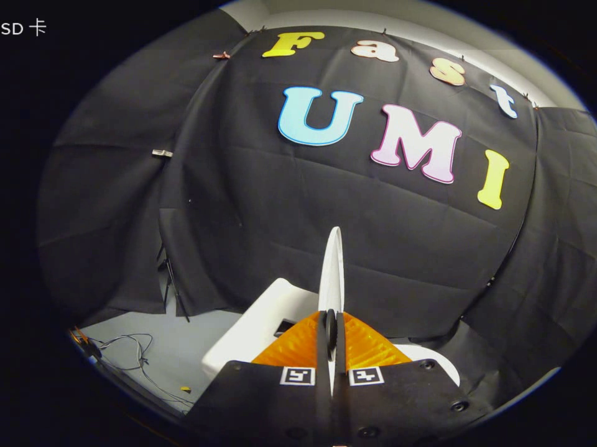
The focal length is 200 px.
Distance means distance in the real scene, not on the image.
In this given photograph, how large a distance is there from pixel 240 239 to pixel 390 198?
706mm

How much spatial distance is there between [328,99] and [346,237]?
698 millimetres

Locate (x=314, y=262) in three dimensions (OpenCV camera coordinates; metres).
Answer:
(0.070, 0.201, 0.876)

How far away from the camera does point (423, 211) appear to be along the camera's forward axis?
2.294 feet

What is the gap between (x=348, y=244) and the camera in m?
0.815

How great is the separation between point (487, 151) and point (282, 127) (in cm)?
96.0

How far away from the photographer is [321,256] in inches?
33.87

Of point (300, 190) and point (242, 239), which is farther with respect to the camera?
point (242, 239)

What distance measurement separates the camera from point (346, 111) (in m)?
0.688

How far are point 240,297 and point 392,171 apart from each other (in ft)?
3.554

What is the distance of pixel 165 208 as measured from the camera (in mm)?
888

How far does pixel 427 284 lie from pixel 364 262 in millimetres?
351

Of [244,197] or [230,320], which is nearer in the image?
[244,197]

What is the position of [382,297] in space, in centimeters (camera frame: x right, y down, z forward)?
(38.4, 40.5, 83.0)

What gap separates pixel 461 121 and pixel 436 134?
0.191 meters

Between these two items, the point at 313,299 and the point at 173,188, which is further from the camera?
the point at 173,188

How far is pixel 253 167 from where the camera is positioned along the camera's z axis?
829 millimetres

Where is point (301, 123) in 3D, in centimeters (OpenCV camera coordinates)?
(-0.7, -47.8, 73.6)

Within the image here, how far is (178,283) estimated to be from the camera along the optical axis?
1030 millimetres

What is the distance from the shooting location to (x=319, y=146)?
2.462 ft

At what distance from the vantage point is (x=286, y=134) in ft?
2.497
